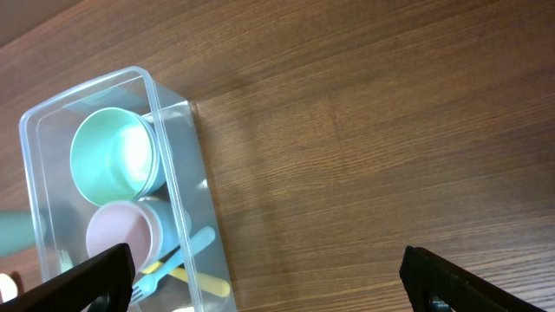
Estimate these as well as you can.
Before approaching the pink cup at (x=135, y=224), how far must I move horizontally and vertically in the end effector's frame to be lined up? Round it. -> Aligning the claw with the pink cup at (x=135, y=224) in gripper coordinates takes 13 cm to the left and 10 cm down.
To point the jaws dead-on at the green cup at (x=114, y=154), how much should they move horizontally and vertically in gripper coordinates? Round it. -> It's 22 cm to the left and 9 cm down in the gripper's frame.
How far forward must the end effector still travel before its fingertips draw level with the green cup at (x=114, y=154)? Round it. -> 27 cm ahead.
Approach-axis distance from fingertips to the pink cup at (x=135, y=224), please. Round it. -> Approx. 14 cm.
